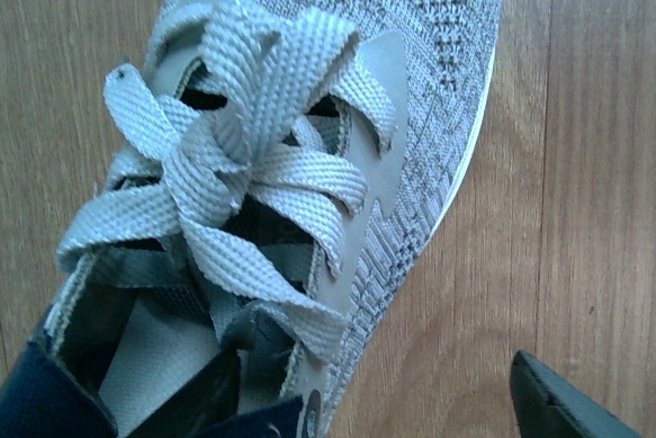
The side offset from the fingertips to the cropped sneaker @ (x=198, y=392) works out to 0.03 meters to the left.
